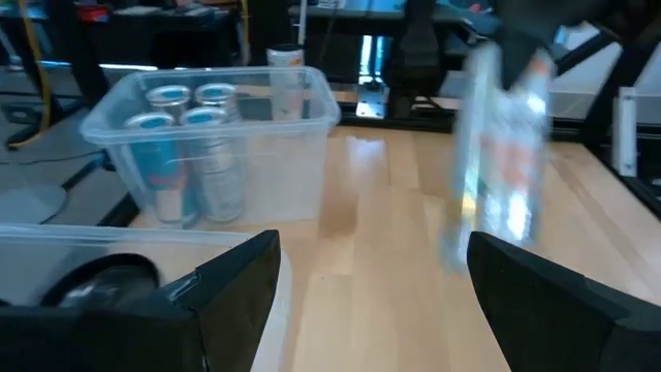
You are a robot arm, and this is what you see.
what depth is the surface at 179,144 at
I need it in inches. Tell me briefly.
The depth is 13.8 in.
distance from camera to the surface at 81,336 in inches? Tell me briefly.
1.4 in from the camera.
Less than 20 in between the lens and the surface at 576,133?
no
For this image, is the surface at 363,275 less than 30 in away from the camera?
yes
